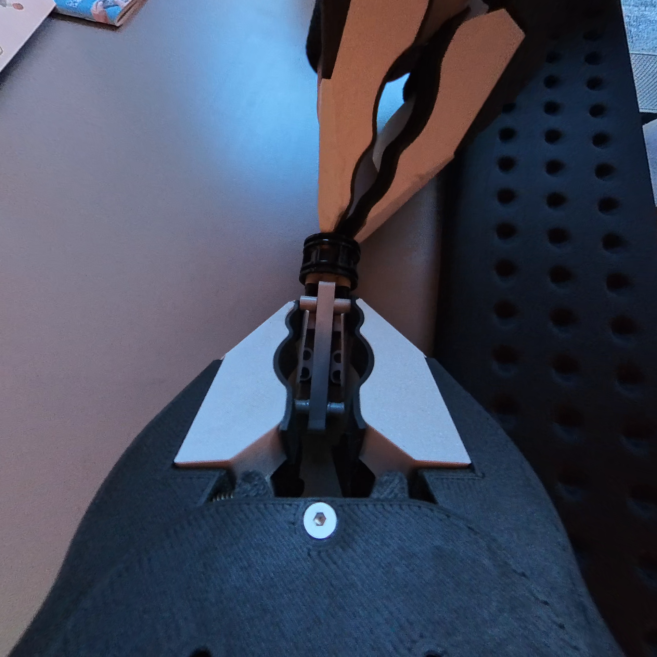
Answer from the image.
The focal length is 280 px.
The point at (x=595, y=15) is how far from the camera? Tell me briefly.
18 cm, roughly.
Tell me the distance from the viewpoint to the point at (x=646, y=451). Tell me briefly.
I'd estimate 11 cm.
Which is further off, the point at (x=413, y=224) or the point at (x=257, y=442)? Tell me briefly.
The point at (x=413, y=224) is farther.
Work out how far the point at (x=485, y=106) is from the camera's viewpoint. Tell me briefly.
Maybe 11 cm.
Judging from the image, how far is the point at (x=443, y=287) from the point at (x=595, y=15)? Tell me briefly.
Estimated: 21 cm.
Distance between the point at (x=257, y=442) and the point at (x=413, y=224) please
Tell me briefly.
roughly 15 cm
